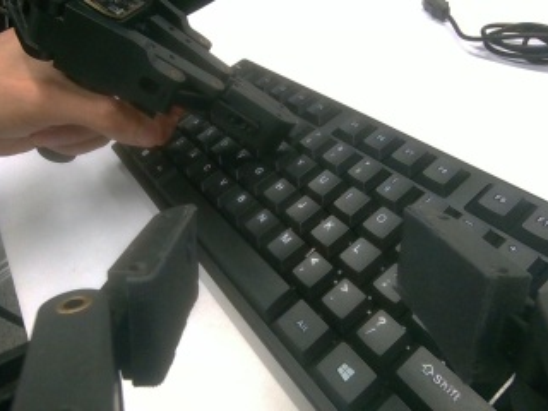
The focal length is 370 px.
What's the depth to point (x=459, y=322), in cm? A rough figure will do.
8cm.

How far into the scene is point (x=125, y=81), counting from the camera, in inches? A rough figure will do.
7in.

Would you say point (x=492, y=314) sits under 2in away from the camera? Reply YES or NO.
NO.

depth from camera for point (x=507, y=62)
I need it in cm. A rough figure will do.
26cm.

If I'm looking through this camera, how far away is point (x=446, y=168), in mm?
179mm.

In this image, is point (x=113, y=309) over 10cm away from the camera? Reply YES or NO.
NO.

